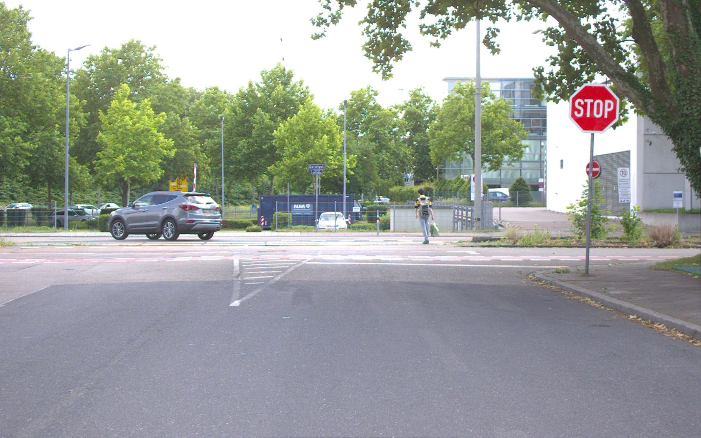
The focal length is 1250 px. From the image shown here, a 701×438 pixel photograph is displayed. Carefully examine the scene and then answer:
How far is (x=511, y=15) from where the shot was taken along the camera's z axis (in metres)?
27.3

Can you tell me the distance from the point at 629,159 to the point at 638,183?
12.1 feet

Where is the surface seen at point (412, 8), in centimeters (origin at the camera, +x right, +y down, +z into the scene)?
(146, -467, 2851)

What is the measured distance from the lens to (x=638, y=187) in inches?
2410

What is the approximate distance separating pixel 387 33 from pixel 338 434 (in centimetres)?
2180

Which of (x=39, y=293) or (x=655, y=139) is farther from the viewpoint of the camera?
(x=655, y=139)

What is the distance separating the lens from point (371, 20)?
28.7 meters

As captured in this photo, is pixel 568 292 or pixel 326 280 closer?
pixel 568 292

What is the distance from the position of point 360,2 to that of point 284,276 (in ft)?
21.5

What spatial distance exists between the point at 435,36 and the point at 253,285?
10.3 m

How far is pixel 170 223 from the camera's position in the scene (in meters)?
43.7

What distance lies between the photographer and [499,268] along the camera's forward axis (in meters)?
26.5

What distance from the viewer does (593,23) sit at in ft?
94.5

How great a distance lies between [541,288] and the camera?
21154 mm

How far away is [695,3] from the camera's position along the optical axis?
2278 centimetres

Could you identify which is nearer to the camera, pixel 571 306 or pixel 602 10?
pixel 571 306

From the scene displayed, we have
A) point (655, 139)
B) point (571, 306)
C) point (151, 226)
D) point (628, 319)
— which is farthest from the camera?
point (655, 139)

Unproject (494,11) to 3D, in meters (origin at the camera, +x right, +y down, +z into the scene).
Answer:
(3.20, -4.41, 27.39)

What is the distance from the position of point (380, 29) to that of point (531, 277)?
805cm

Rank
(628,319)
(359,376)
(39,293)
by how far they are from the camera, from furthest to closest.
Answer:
(39,293)
(628,319)
(359,376)

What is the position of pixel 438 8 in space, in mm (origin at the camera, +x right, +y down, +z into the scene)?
(1995, -4532, 27727)

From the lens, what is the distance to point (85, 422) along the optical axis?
823cm

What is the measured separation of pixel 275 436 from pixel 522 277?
16667mm
